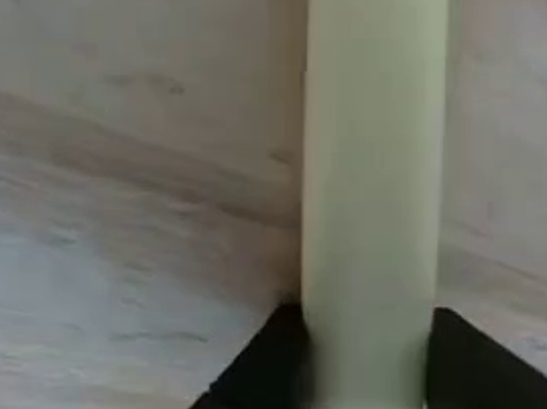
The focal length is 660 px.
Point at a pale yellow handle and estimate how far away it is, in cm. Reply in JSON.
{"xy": [377, 88], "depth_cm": 8.6}
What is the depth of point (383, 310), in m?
0.092
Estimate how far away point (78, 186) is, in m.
0.091
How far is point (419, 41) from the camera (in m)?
0.084
